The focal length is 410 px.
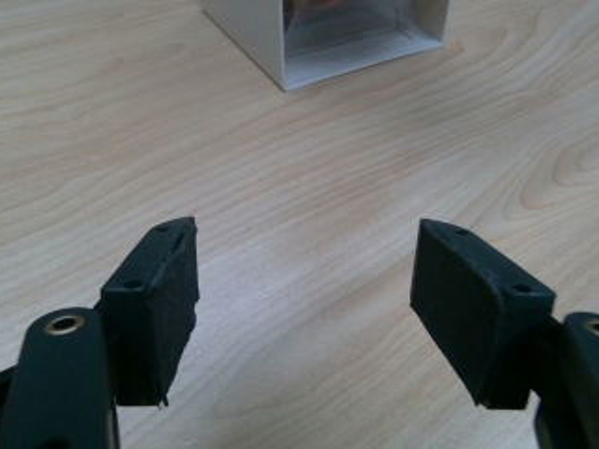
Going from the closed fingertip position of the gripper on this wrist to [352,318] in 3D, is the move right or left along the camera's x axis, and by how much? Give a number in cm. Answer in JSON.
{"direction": "right", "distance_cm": 2.0}

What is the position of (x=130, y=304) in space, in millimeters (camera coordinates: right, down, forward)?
(-29, 14, 68)

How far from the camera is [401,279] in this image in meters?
0.174

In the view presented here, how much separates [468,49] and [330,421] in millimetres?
282

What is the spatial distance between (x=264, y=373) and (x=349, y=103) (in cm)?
17.0

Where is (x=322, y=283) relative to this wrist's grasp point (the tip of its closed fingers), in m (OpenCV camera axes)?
(0.009, 0.018, 0.056)

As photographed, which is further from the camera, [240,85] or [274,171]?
[240,85]

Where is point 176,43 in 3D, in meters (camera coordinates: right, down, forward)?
(-0.085, -0.125, 0.273)

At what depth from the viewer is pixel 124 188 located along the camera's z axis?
18.7 centimetres

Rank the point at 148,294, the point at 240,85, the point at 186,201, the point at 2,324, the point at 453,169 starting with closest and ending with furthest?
1. the point at 148,294
2. the point at 2,324
3. the point at 186,201
4. the point at 453,169
5. the point at 240,85

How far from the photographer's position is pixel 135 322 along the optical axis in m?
0.068

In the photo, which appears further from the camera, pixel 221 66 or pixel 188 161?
pixel 221 66

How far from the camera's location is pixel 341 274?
0.565ft

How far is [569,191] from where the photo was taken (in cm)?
22.0

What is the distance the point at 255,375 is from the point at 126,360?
7.9 cm

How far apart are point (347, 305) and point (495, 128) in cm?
15.6

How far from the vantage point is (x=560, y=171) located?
0.230 metres

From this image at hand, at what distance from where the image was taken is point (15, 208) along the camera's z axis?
17.2cm

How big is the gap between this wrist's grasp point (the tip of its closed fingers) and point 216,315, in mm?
60

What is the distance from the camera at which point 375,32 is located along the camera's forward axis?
1.000ft

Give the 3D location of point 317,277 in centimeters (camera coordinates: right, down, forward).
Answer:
(0.7, 2.2, 17.0)

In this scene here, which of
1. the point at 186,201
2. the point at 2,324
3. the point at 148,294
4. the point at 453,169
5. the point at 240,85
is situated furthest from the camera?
the point at 240,85

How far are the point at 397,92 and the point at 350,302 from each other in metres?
0.156

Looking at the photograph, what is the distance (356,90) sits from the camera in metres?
0.258

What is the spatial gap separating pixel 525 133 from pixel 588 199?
0.171 feet

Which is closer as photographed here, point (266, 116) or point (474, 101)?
point (266, 116)

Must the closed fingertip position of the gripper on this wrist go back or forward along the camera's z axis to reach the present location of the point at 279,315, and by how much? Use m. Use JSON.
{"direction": "forward", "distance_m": 0.044}
